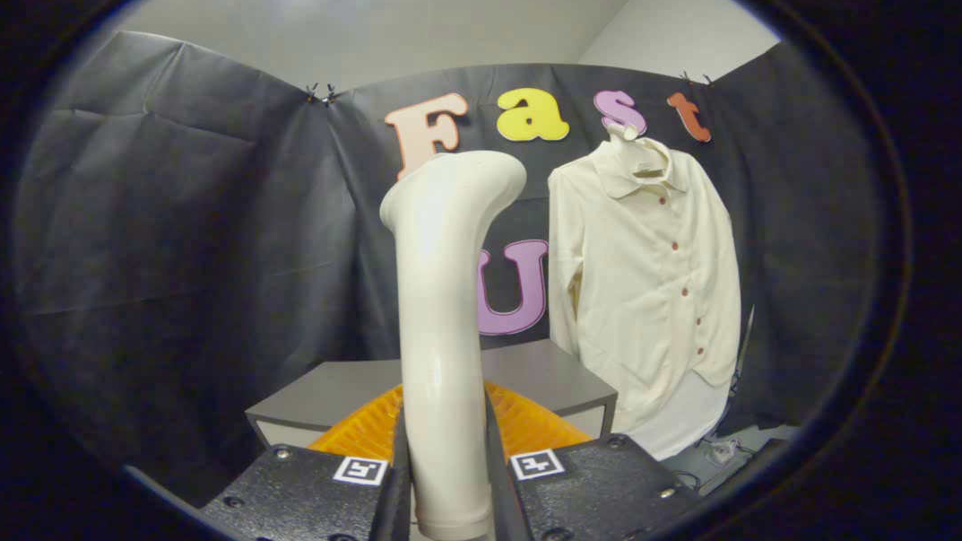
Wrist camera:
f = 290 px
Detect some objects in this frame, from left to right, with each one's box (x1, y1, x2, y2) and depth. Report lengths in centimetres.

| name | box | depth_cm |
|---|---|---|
| purple letter U | [476, 240, 549, 336] | 79.1 |
| yellow letter A | [497, 88, 569, 142] | 83.1 |
| white button-up shirt | [548, 138, 741, 432] | 43.1 |
| purple letter S | [594, 91, 647, 134] | 81.4 |

